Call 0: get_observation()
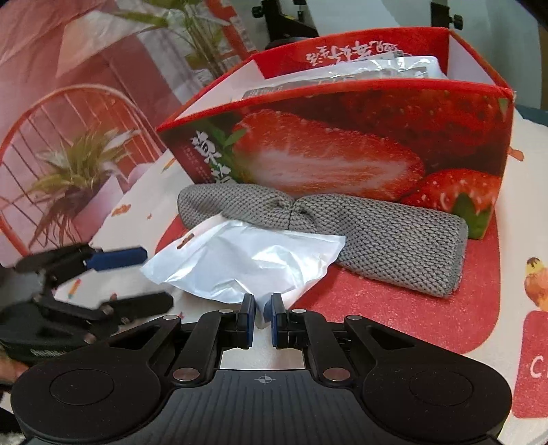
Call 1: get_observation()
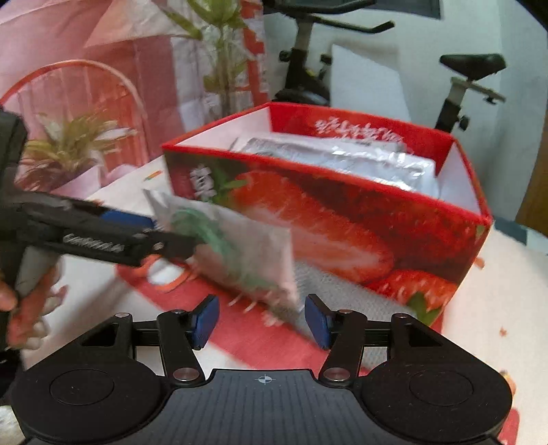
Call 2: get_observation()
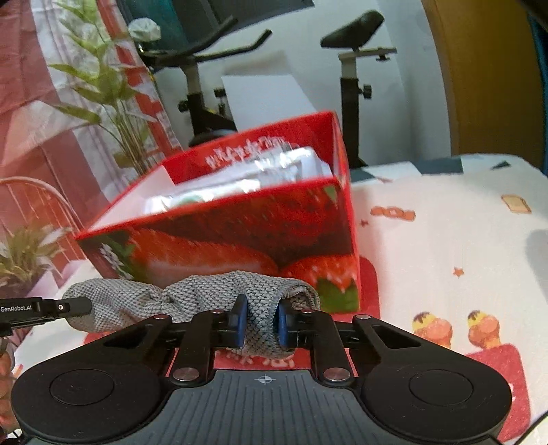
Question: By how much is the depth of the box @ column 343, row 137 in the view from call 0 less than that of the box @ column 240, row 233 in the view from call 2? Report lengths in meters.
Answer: 0.027

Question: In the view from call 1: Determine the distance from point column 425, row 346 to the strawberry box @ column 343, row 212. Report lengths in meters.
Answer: 0.117

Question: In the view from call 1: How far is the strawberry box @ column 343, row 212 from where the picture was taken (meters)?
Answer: 0.174

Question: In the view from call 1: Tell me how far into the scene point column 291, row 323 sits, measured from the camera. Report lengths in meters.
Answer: 0.216

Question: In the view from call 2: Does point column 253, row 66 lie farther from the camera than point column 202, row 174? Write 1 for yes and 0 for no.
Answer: 1

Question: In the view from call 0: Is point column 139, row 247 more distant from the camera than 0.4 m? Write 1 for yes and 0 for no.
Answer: 0

